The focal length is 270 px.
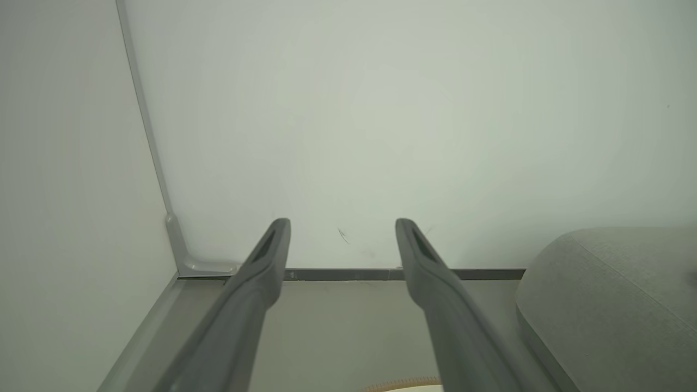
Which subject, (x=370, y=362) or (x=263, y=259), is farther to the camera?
(x=370, y=362)

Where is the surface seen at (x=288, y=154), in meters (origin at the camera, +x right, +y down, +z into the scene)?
(-0.169, -0.152, 0.744)

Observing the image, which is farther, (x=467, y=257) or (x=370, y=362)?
(x=467, y=257)

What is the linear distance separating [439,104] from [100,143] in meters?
0.796

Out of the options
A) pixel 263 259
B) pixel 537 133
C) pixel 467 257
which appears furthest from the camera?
pixel 467 257

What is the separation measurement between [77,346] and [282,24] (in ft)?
2.638

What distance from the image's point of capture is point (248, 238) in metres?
0.859

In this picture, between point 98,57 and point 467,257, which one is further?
point 467,257

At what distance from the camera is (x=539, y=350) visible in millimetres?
630

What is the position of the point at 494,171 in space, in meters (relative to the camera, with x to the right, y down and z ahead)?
(0.434, -0.109, 0.776)

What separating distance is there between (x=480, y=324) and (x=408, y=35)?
28.09 inches

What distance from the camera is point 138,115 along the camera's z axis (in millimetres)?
660

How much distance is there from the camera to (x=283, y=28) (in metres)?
0.609

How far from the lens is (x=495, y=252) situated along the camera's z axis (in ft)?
3.003

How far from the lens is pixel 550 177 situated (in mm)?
788

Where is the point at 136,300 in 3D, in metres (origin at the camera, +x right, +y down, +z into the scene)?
(-0.535, 0.234, 0.648)

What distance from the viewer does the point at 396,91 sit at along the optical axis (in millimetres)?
674

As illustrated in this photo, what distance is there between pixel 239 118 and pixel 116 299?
20.62 inches

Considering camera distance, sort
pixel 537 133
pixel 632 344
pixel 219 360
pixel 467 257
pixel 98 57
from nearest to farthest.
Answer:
pixel 219 360 < pixel 632 344 < pixel 98 57 < pixel 537 133 < pixel 467 257

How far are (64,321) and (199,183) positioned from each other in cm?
43.4

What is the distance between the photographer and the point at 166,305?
2.567 ft

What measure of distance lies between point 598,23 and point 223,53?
2.997ft

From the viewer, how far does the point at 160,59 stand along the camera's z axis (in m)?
0.632
